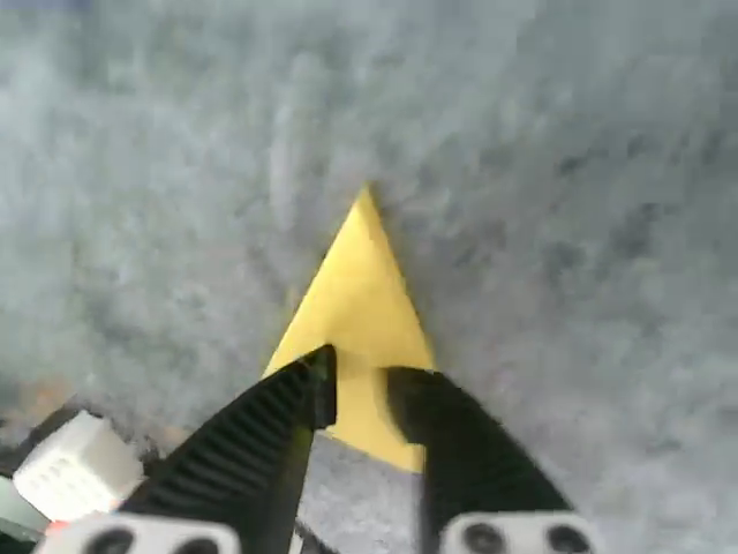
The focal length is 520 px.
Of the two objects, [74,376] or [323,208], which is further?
[74,376]

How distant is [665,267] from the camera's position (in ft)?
0.285

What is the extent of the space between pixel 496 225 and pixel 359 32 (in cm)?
3.8

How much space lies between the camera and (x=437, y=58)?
0.248 ft

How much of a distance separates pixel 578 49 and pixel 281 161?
0.050m

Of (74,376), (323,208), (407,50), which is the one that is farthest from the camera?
(74,376)

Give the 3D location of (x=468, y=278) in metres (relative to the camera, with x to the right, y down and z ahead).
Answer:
(0.020, 0.002, 0.098)

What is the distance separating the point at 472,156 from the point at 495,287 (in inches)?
1.07

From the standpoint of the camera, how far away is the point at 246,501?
0.080m

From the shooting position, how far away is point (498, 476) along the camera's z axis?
3.38 inches

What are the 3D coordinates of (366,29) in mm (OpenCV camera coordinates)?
(0, -35, 76)

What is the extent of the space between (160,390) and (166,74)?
0.313 ft

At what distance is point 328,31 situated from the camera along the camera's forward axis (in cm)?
7.7

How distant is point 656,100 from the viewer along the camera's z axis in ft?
0.237

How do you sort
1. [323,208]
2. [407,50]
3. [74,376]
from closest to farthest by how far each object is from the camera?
[407,50] < [323,208] < [74,376]

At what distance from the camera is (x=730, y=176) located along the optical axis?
76 mm

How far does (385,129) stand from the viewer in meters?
0.084

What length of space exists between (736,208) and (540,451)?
71 millimetres

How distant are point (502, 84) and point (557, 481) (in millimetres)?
101

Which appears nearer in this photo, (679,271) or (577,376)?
(679,271)

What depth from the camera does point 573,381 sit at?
4.24 inches

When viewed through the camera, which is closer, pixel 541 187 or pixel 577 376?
pixel 541 187

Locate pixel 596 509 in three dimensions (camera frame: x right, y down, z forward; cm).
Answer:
(5.9, 6.1, 13.3)
